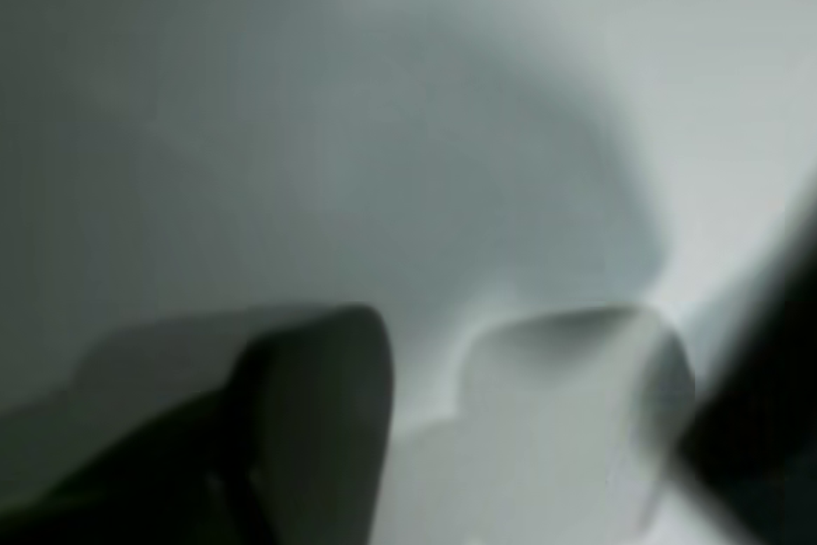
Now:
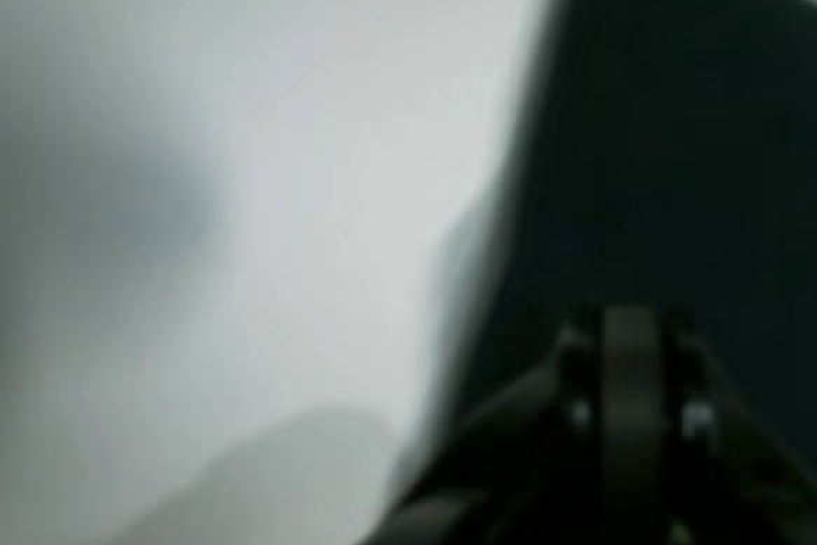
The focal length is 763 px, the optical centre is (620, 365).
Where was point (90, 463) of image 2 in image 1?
[504, 139]
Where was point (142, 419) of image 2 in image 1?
[576, 118]
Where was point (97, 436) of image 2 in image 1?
[524, 111]
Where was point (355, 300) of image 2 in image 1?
out of view
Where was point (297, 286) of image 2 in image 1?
[781, 54]
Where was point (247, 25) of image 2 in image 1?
out of view
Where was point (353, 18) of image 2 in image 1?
out of view
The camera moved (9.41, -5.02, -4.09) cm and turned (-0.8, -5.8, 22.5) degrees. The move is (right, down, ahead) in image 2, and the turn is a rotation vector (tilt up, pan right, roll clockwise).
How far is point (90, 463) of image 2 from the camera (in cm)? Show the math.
In image 1: (504, 139)
Lens distortion: small
With the camera's turn undone = (504, 139) rotated by (0.8, 5.8, -22.5) degrees = (501, 177)
Shift in x = 501 − 90 = 411 px
Pixels from centre = 501 − 620 = -119 px
Depth = (focal length × move right − pixels from centre × move ahead) / shift = (763 × 9.41 − (-119) × (-4.09)) / 411 = (7179.83 − 486.71) / 411 = 6693.12 / 411 = 16.3 cm
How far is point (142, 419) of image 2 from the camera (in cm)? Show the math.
In image 1: (576, 118)
Lens distortion: small
With the camera's turn undone = (576, 118) rotated by (0.8, 5.8, -22.5) degrees = (558, 129)
Shift in x = 558 − 142 = 416 px
Pixels from centre = 558 − 620 = -62 px
Depth = (focal length × move right − pixels from centre × move ahead) / shift = (763 × 9.41 − (-62) × (-4.09)) / 416 = (7179.83 − 253.58) / 416 = 6926.25 / 416 = 16.6 cm
